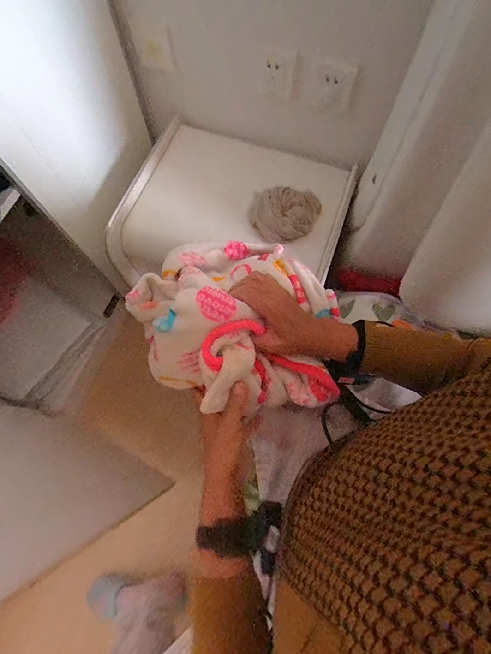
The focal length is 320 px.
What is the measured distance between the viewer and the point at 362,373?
0.448 m

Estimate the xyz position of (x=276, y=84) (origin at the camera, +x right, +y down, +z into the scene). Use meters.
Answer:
(0.066, -0.521, 0.688)

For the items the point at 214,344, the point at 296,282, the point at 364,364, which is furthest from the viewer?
the point at 296,282

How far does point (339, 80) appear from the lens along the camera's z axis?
596 mm

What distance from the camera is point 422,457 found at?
0.777 feet

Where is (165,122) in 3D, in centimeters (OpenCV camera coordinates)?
(-20.9, -53.6, 84.0)

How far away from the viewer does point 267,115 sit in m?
0.772

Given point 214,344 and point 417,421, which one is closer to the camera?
point 417,421

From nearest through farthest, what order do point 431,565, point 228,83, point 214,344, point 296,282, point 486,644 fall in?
point 486,644 < point 431,565 < point 214,344 < point 296,282 < point 228,83

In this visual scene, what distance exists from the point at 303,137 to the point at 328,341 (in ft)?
1.953

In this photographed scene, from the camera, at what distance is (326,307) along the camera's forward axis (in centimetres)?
48.1

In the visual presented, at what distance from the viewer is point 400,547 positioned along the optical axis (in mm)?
197

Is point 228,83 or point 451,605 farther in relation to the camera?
point 228,83

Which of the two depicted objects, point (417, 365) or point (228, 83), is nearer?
point (417, 365)

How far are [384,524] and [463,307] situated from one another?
48.4 cm

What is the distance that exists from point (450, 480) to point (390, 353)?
0.697ft

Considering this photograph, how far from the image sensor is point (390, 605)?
0.588ft

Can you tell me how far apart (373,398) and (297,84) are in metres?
0.665

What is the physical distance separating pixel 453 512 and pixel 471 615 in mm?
58

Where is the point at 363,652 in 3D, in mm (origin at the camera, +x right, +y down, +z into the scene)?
(66, 183, 179)

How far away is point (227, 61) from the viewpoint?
26.85 inches

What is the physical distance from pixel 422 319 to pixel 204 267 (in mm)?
444

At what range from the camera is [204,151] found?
78.1cm
